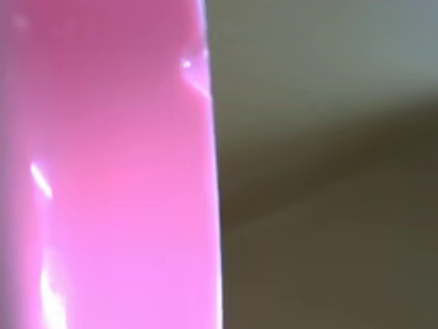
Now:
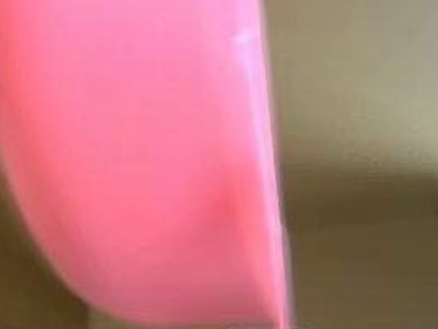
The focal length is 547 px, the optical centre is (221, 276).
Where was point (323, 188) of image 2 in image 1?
[338, 144]
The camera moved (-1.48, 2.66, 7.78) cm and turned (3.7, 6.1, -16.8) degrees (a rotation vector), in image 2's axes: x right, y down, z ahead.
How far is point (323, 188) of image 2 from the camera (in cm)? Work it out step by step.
Same point in image 1: (338, 144)
Lens distortion: small
Corrected for the turn = (338, 144) rotated by (-3.7, -6.1, 16.8) degrees = (305, 212)
Parallax in y = 212 − 188 = 24 px
Pixels from centre = 212 − 276 = -64 px
Depth = (focal length × move down − pixels from centre × move ahead) / parallax = (547 × 2.66 − (-64) × 7.78) / 24 = (1455.02 − (-497.92)) / 24 = 1952.94 / 24 = 81.4 cm
